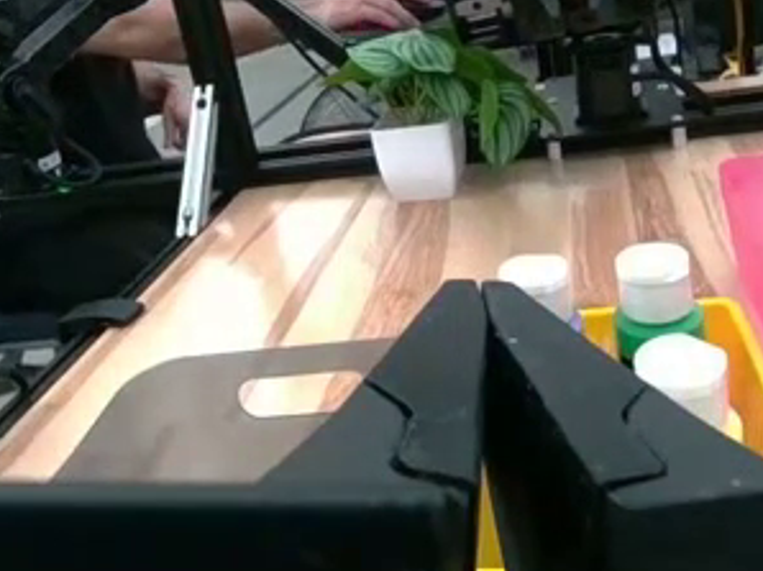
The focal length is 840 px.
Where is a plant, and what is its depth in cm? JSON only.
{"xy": [439, 80], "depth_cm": 65.0}
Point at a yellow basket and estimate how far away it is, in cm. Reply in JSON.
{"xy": [751, 364], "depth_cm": 32.1}
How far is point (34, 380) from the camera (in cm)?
52.9
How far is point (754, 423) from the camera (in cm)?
31.7
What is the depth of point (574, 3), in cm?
57.6
